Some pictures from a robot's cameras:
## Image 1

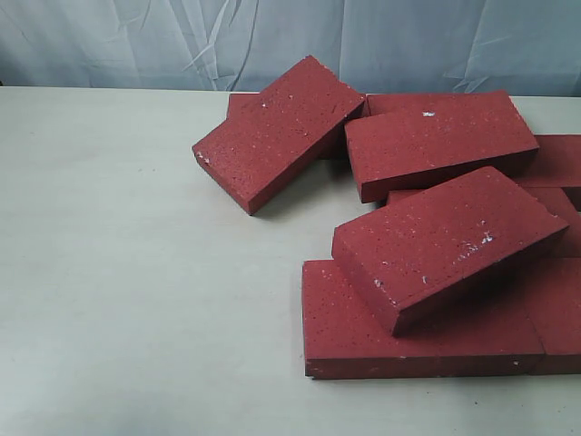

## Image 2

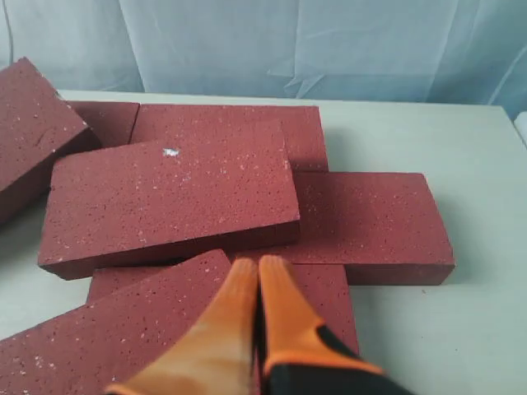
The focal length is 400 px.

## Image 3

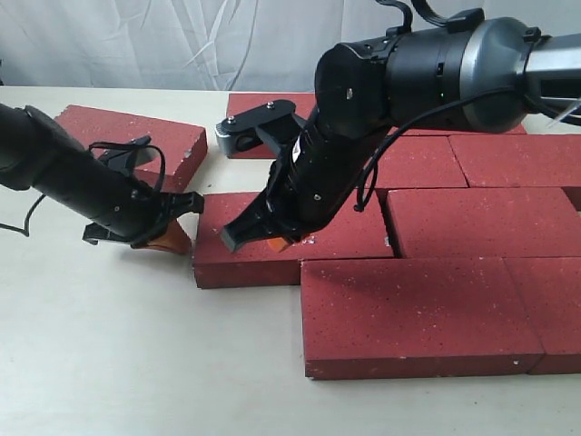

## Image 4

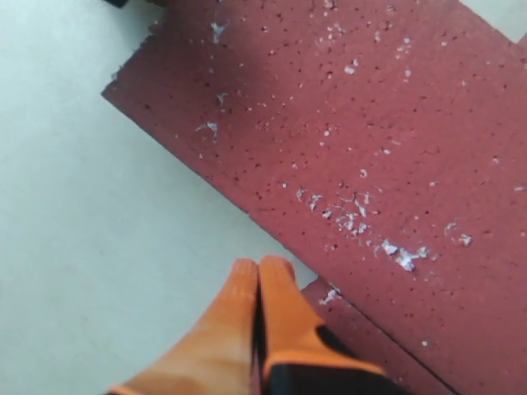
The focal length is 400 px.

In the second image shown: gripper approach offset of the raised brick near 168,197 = 25.5 cm
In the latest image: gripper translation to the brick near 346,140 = Right by 3.6 cm / up by 3.0 cm / forward by 5.8 cm
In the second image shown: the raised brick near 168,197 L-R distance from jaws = Left by 8.5 cm
